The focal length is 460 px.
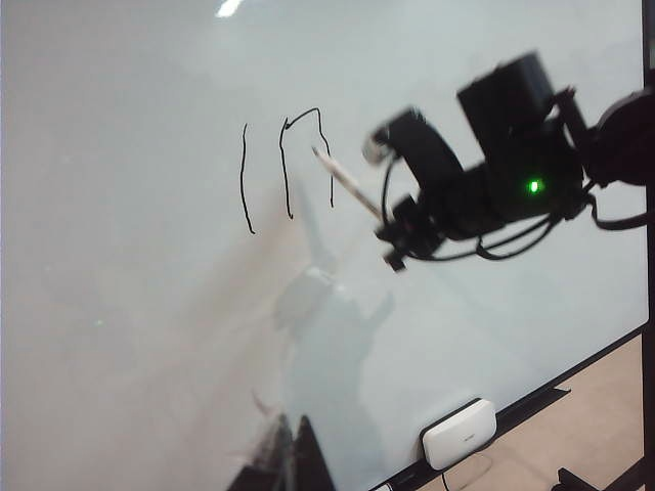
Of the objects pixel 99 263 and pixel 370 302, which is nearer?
pixel 99 263

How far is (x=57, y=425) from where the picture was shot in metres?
0.466

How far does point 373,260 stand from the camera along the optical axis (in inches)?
23.75

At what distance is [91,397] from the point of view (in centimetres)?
47.7

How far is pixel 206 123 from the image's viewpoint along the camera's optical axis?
484mm

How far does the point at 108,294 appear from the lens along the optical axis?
1.537 ft

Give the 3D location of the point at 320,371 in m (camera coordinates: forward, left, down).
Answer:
(0.595, 0.020, 0.160)

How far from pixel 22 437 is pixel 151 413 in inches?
4.72

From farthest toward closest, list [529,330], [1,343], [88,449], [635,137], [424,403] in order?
[529,330] > [424,403] > [88,449] > [1,343] > [635,137]

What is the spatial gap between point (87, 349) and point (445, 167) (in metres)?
0.389

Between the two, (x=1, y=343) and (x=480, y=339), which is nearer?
(x=1, y=343)

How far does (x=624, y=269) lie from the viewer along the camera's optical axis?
2.794 ft

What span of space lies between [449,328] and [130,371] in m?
0.428

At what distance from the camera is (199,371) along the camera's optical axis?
52.3 cm

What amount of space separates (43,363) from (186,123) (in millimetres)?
274

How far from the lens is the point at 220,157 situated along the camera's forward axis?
0.496m

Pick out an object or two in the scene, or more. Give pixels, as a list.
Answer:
- white marker pen [348, 184]

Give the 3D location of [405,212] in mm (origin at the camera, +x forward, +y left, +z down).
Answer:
(413, -62, -31)
